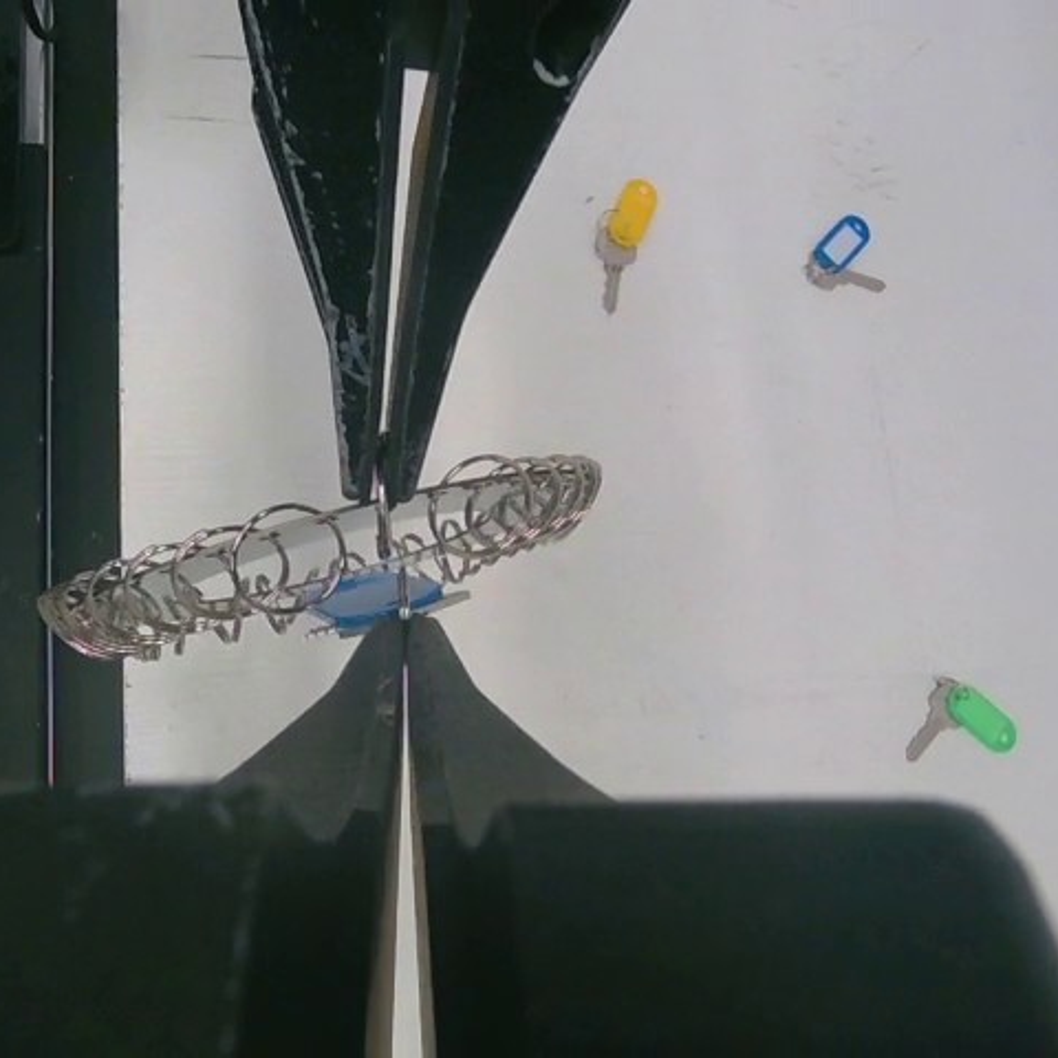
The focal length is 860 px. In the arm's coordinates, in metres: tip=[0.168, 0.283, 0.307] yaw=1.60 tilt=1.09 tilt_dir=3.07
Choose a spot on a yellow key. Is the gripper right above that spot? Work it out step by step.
Yellow key: at (633, 214)
Spot straight below the gripper: (306, 690)
Gap right in the image ~ 0.185 m
Gap up in the image ~ 0.275 m
Image right, in the arm's axes = (cos(yaw), sin(yaw)) = (cos(1.60), sin(1.60)) = (-0.029, 1.000)
Image up, in the arm's axes = (-sin(yaw), cos(yaw)) = (-1.000, -0.029)
Move = gap right * image right + gap up * image up = 0.185 * (-0.029, 1.000) + 0.275 * (-1.000, -0.029) = (-0.280, 0.177) m
Goal = tip + move = (0.168, 0.283) + (-0.280, 0.177) = (-0.112, 0.460) m
Distance to move = sqrt((-0.280)**2 + 0.177**2) = 0.331 m
Lined up (within 0.02 m)? 0.331 >= 0.02, so no
